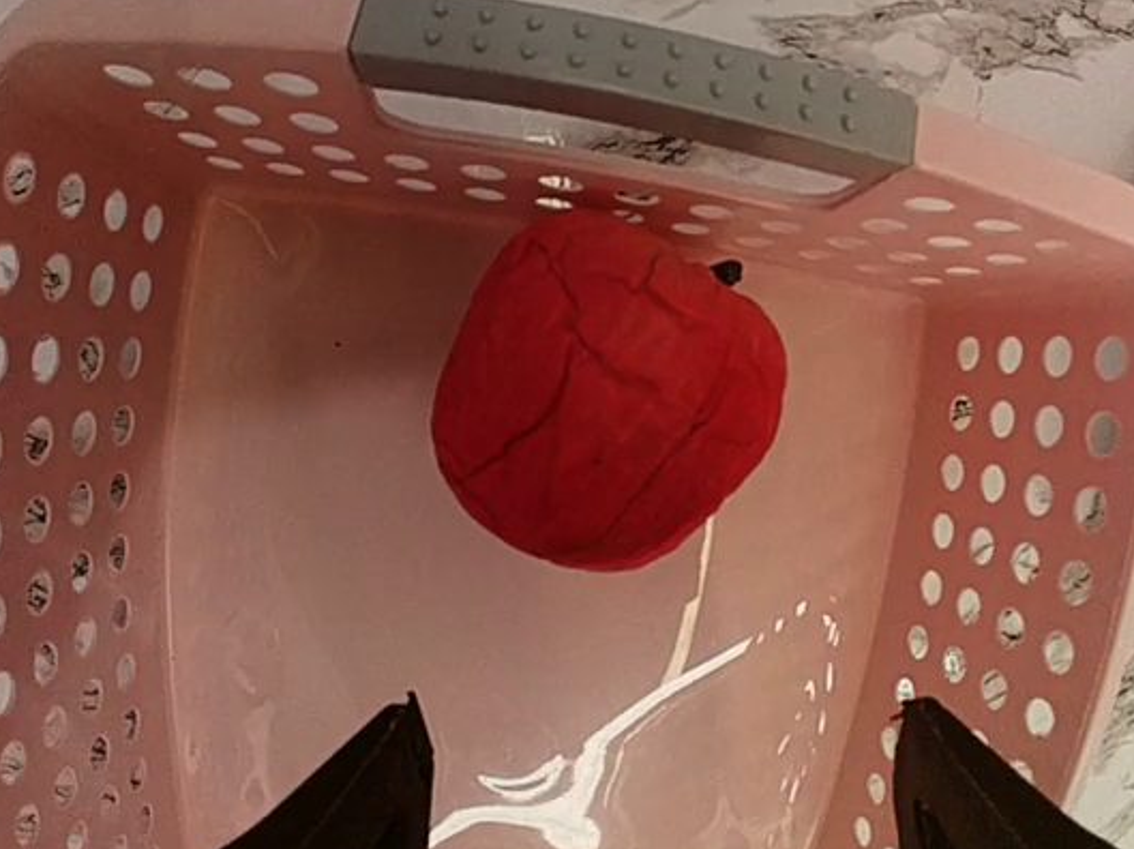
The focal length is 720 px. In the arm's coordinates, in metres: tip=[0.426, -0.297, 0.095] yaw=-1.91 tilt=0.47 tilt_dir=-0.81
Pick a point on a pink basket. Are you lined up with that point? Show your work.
Pink basket: pixel (219, 266)
Going straight down, the gripper lands at: (589, 581)
Offset right in the image ≈ -0.088 m
Offset up in the image ≈ 0.079 m
Image right, in the arm's axes = (cos(yaw), sin(yaw)) = (cos(-1.91), sin(-1.91)) = (-0.333, -0.943)
Image up, in the arm's axes = (-sin(yaw), cos(yaw)) = (0.943, -0.333)
Move = offset right × image right + offset up × image up = -0.088 × (-0.333, -0.943) + 0.079 × (0.943, -0.333) = (0.104, 0.057) m
Target = tip + move = (0.426, -0.297) + (0.104, 0.057) = (0.530, -0.240) m
Length of the move = √(0.104² + 0.057²) = 0.119 m
Lined up (within 0.02 m)? 0.119 ≥ 0.02, so no
